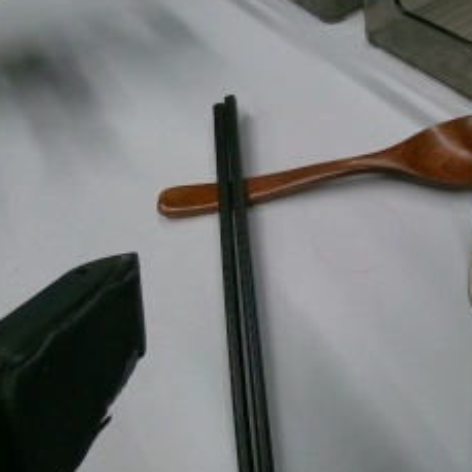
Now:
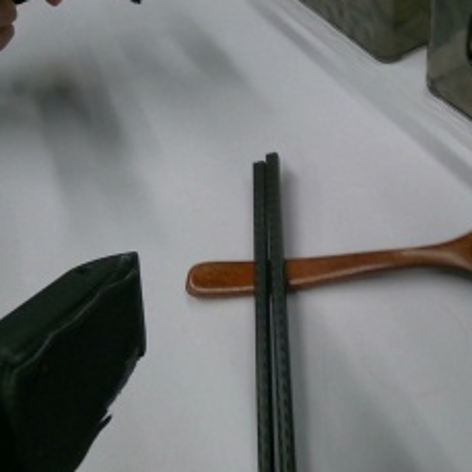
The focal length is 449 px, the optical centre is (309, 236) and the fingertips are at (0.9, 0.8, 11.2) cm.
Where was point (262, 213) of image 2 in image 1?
[223, 143]
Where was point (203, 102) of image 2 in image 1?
[166, 64]
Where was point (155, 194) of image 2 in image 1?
[126, 140]
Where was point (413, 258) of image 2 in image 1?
[355, 166]
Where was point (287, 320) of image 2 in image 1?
[248, 229]
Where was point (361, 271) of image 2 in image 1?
[311, 180]
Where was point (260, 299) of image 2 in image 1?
[224, 214]
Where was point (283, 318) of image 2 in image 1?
[244, 227]
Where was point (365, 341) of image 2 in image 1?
[316, 236]
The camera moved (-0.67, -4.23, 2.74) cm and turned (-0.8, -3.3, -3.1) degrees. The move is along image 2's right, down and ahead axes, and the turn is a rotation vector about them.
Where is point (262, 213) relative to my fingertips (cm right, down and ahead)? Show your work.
Same point in image 1: (223, 143)
Lens distortion: small
Corrected for the turn = (223, 143) rotated by (0.8, 3.3, 3.1) degrees = (255, 134)
Shift in y = 134 − 213 = -79 px
Pixels from centre = 134 − 236 = -102 px
Depth = (focal length × move down − pixels from centre × move ahead) ÷ shift = (449 × (-4.23) − (-102) × 2.74) ÷ (-79) = (-1899.27 − (-279.48)) ÷ (-79) = -1619.79 ÷ (-79) = 20.5 cm
Right of the camera = (x − centre x) × depth ÷ focal length = (262 − 309) × 20.5 ÷ 449 = -2.1 cm
Down from the camera = (y − centre y) × depth ÷ focal length = (213 − 236) × 20.5 ÷ 449 = -1.1 cm
Offset = (right, down, depth) − fingertips = (-2.1, -1.1, 20.5) − (0.9, 0.8, 11.2) = (-3.0, -1.9, 9.3) cm
Between the fingers? no
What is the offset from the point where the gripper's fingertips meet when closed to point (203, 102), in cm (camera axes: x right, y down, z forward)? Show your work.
Same point in image 1: (166, 64)
Lens distortion: small
Corrected for the turn = (166, 64) rotated by (0.8, 3.3, 3.1) degrees = (203, 53)
Shift in y = 53 − 102 = -49 px
Pixels from centre = 53 − 236 = -183 px
Depth = (focal length × move down − pixels from centre × move ahead) ÷ shift = (449 × (-4.23) − (-183) × 2.74) ÷ (-49) = (-1899.27 − (-501.42)) ÷ (-49) = -1397.85 ÷ (-49) = 28.5 cm
Right of the camera = (x − centre x) × depth ÷ focal length = (203 − 309) × 28.5 ÷ 449 = -6.7 cm
Down from the camera = (y − centre y) × depth ÷ focal length = (102 − 236) × 28.5 ÷ 449 = -8.5 cm
Offset = (right, down, depth) − fingertips = (-6.7, -8.5, 28.5) − (0.9, 0.8, 11.2) = (-7.6, -9.3, 17.3) cm
Between the fingers? no
